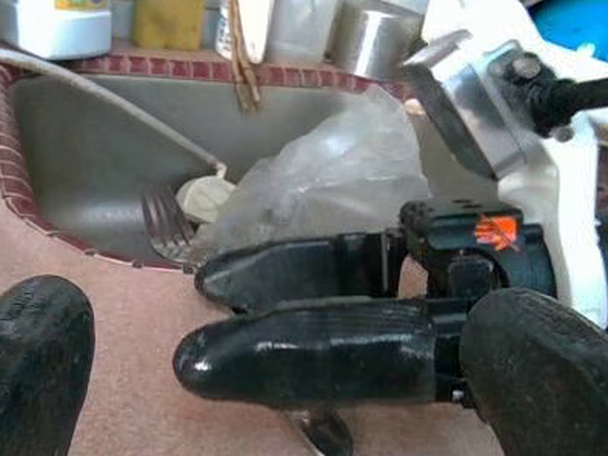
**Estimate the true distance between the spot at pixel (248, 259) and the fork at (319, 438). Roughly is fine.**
3 inches

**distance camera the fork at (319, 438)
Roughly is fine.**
7 inches

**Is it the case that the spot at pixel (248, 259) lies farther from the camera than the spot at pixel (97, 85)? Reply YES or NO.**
NO

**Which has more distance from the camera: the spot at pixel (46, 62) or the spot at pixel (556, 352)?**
the spot at pixel (46, 62)

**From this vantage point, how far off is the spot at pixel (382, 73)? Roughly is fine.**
25 inches

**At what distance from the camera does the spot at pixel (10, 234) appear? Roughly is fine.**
10 inches

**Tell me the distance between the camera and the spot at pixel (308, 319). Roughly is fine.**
6 inches

